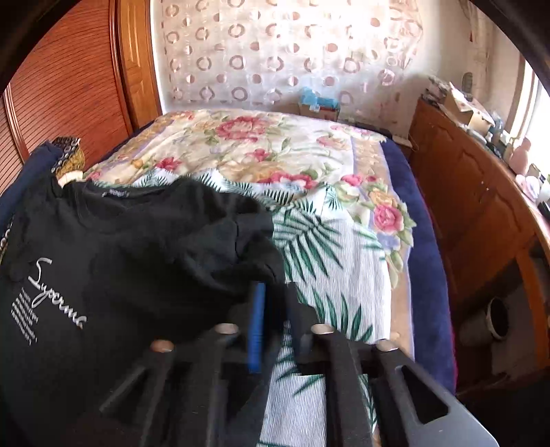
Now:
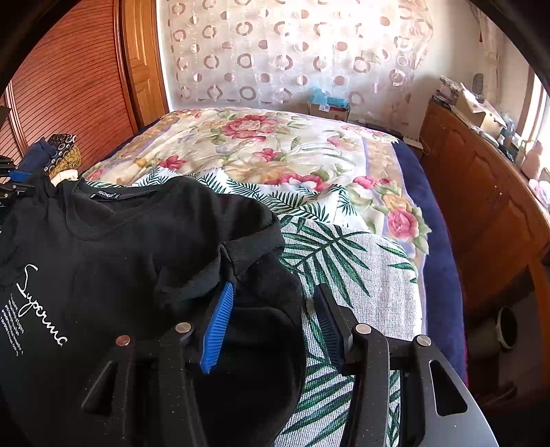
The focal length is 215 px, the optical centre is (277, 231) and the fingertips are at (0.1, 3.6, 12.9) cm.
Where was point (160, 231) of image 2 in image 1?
[170, 223]
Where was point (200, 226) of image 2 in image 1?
[206, 219]
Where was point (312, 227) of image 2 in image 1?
[297, 217]
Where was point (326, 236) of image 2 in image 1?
[307, 224]
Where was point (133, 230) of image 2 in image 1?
[146, 223]
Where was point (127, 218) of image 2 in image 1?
[139, 213]
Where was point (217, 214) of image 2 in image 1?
[220, 209]
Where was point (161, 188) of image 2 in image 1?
[167, 186]
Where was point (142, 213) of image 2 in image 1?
[152, 208]
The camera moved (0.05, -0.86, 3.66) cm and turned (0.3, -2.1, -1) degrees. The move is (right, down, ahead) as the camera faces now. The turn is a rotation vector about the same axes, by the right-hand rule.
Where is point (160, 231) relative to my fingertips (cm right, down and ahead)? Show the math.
Match in image 1: (170, 223)
Lens distortion: too large to triangulate
Estimated depth: about 14.3 cm
Right of the camera: about -8.8 cm
Down from the camera: about 0.0 cm
From the fingertips = (right, down, depth) - fingertips = (-8.8, 0.0, 14.3) - (0.1, 3.6, 12.9) = (-8.9, -3.6, 1.4) cm
Between the fingers? no
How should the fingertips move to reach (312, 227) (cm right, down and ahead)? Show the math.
Match in image 1: (297, 217)
Lens distortion: small
With the camera's turn undone = (297, 217) rotated by (-0.3, 2.1, 1) degrees = (305, 218)
Shift in y = 218 - 227 = -9 px, too small to triangulate
Estimated depth: about 15.3 cm
Right of the camera = (x - centre x) * depth / focal length = (312 - 277) * 15.3 / 215 = 2.5 cm
Down from the camera = (y - centre y) * depth / focal length = (227 - 231) * 15.3 / 215 = -0.3 cm
From the fingertips = (right, down, depth) - fingertips = (2.5, -0.3, 15.3) - (0.1, 3.6, 12.9) = (2.4, -3.9, 2.4) cm
Between the fingers? no
